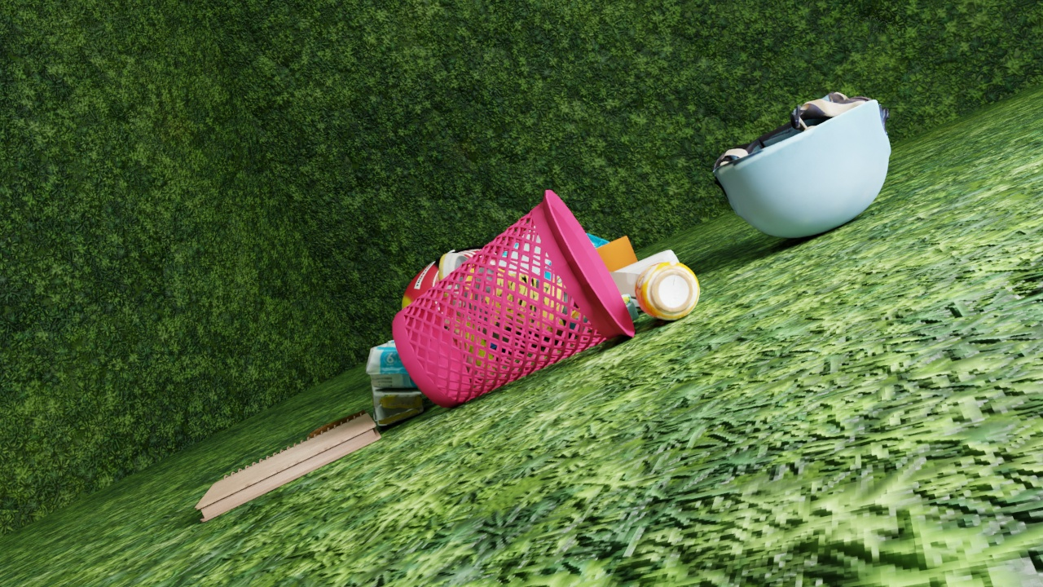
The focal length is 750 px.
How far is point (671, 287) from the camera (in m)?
0.796
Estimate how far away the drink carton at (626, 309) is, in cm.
95.2
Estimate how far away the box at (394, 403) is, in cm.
101.8
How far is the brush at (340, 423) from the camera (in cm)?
109.6
